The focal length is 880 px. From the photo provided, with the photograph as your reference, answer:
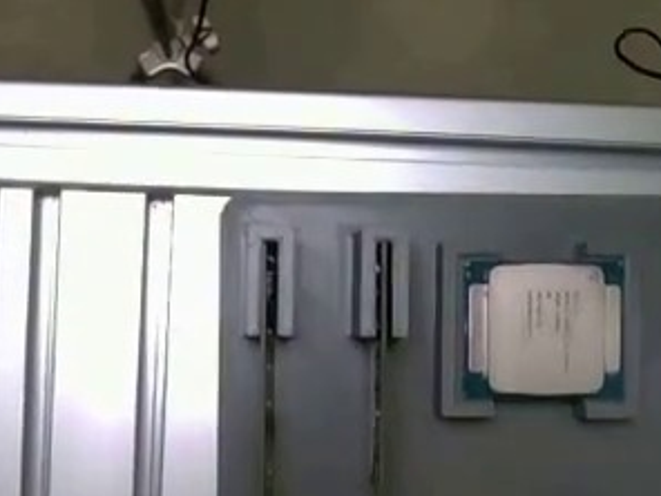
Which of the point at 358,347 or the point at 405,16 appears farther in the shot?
the point at 405,16

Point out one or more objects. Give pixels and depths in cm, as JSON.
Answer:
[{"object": "ram", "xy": [376, 470], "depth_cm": 28.4}]

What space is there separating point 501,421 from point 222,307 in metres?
0.100

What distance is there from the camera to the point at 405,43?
120.1 cm

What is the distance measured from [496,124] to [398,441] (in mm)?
113

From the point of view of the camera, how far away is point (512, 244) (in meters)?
0.299

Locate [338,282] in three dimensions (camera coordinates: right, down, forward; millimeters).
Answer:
(2, 12, 293)

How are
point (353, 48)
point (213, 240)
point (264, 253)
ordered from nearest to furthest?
point (264, 253), point (213, 240), point (353, 48)

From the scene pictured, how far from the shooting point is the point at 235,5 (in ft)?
3.875

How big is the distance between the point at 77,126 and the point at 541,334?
0.169 metres

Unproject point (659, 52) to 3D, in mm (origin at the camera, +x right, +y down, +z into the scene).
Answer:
(423, -248, 1236)

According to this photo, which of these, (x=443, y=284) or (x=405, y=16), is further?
(x=405, y=16)

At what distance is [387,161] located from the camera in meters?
0.308

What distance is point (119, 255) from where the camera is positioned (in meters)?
0.297

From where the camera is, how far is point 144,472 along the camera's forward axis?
0.289 metres

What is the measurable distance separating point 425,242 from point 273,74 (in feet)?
2.979

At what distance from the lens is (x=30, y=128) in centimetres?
29.9

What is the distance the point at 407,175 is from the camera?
1.011ft
